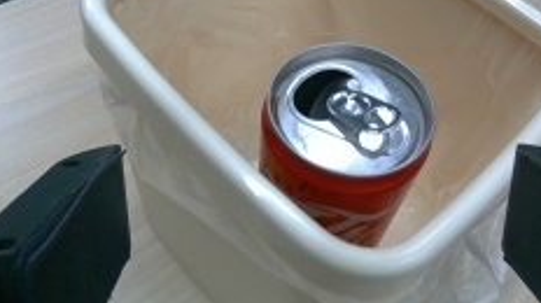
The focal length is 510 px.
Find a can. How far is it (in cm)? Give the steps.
Position in the image: (346, 120)
Edges: (268, 92), (415, 174)
Span in pixels = sqrt((415 - 268)^2 + (174 - 92)^2) = 168 px
Actual span: about 5.2 cm
Depth = focal length * actual span / span in pixels = 510 * 5.2 / 168 = 15.8 cm
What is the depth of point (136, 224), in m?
0.29
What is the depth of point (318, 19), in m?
0.30
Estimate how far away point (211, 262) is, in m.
0.23
